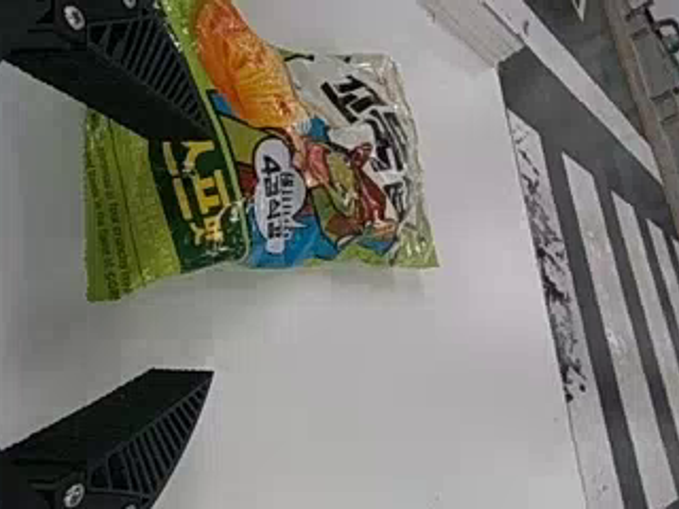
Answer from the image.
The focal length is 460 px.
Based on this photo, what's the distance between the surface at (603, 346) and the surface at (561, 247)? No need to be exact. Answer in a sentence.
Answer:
Going straight from the surface at (603, 346) to the surface at (561, 247) covers 25in.
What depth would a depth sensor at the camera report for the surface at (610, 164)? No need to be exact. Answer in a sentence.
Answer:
From the lens, the surface at (610, 164) is about 153in away.
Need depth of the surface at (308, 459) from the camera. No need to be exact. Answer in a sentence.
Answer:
Along the camera's viewing axis, the surface at (308, 459) is 10in out.
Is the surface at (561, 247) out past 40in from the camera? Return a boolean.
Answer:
True
